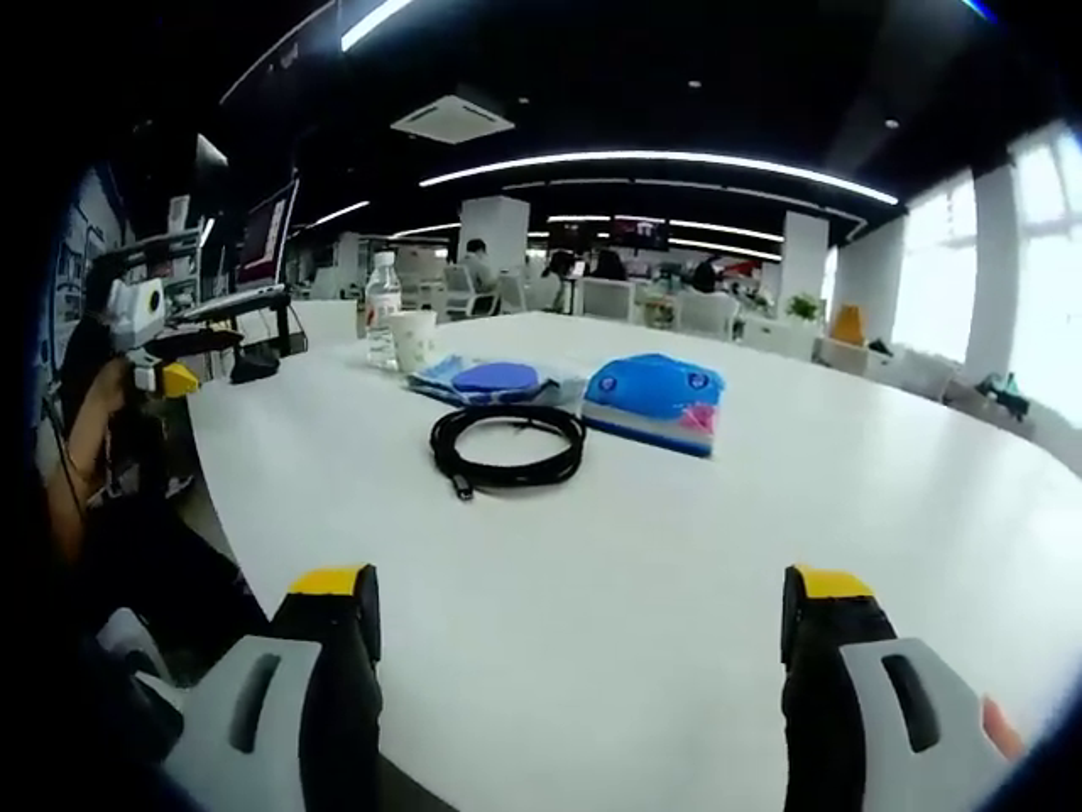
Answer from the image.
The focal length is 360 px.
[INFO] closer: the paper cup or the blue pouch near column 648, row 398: The blue pouch
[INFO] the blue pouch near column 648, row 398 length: 5.0 inches
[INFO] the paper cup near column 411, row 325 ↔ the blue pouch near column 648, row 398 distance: 13.4 inches
